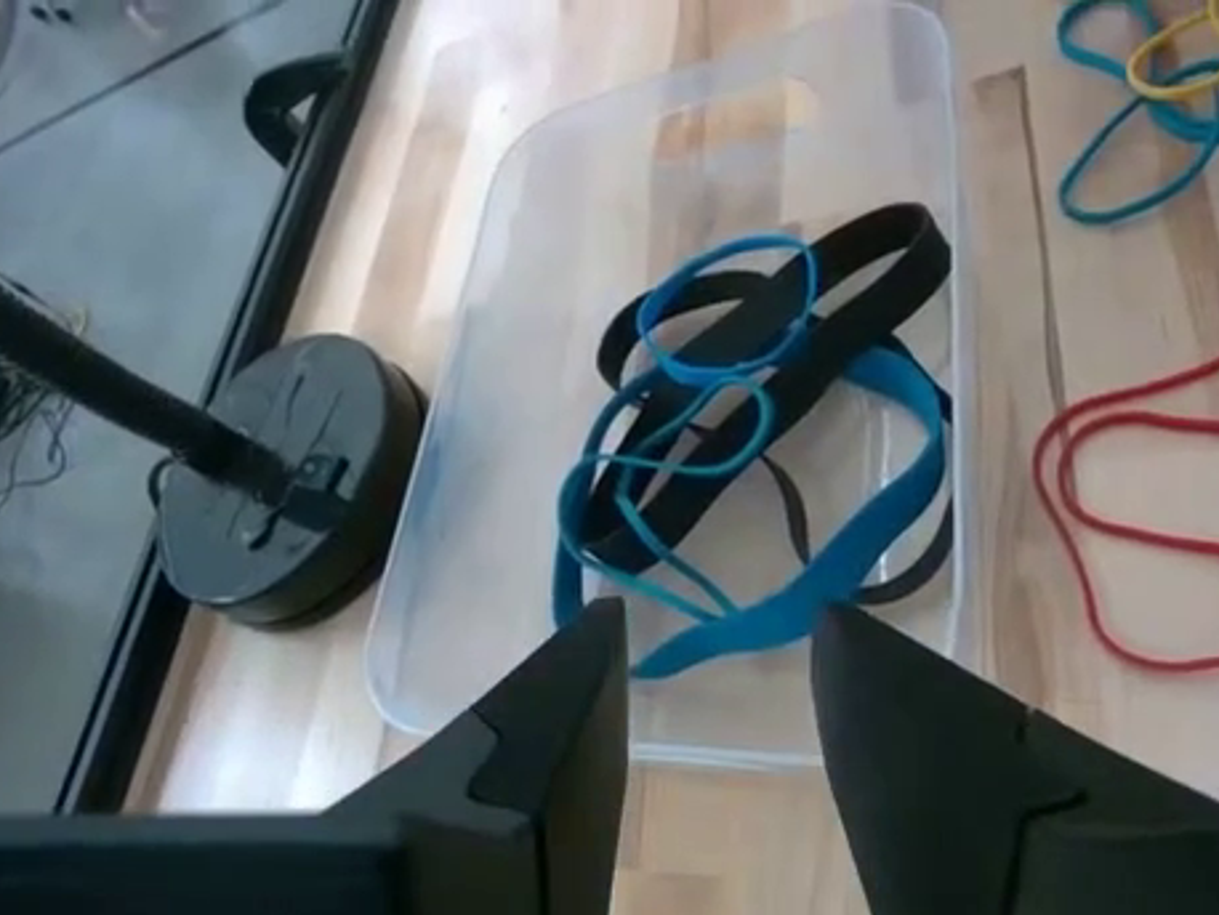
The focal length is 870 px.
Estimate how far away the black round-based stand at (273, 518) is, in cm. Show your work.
True size: about 11.9 cm
Edge pixels: (232, 615), (351, 342)
Apparent size = sqrt((351 - 232)^2 + (615 - 342)^2) = 298 px
Distance from the camera = focal length * true size / apparent size = 870 * 11.9 / 298 = 34.7 cm
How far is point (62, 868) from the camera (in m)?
0.04
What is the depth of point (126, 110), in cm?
322.8
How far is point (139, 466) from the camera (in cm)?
213.2
